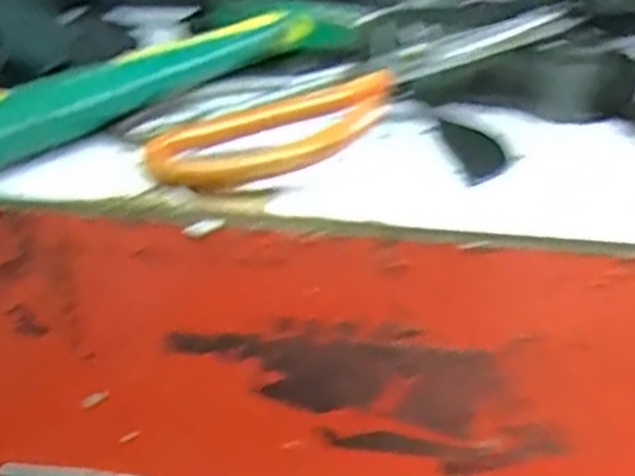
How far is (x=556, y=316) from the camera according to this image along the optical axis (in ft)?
0.819

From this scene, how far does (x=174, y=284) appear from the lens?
0.867 ft

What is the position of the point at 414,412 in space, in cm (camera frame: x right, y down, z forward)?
(3.2, 5.8, 27.5)

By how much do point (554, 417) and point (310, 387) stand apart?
7.9 centimetres

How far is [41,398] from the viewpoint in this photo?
0.292 meters

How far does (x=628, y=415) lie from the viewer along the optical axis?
0.865ft

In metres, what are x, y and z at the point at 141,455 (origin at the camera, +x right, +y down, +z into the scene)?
(-0.065, 0.080, 0.298)

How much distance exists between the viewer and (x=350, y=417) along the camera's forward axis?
279 mm

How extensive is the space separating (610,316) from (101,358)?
0.165 m

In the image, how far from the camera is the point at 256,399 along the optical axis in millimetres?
282

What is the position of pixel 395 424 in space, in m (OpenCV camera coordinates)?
(0.026, 0.063, 0.278)

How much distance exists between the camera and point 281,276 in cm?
25.7

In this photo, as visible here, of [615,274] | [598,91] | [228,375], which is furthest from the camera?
[598,91]

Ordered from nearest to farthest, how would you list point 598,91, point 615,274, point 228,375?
point 615,274
point 228,375
point 598,91

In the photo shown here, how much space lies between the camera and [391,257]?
251 mm

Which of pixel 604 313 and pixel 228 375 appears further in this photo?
pixel 228 375

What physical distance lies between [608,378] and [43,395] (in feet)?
0.629

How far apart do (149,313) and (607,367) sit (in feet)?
0.475

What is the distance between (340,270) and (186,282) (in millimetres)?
50

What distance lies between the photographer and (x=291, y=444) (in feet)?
0.943

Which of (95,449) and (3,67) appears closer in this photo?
(95,449)

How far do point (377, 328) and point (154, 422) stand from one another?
0.091 meters

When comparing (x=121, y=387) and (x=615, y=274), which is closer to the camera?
(x=615, y=274)
